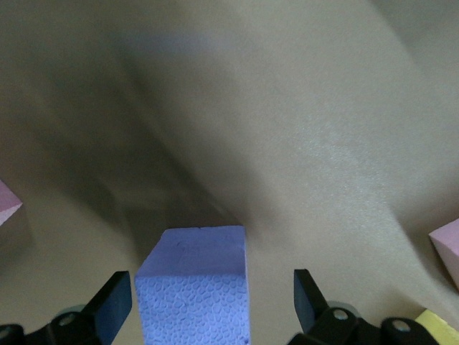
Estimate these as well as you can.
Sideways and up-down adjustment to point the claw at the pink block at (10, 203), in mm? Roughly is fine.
146 millimetres to the left, then 35 millimetres up
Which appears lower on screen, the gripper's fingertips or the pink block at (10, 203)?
the gripper's fingertips
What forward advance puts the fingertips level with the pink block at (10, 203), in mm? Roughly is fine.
37 millimetres
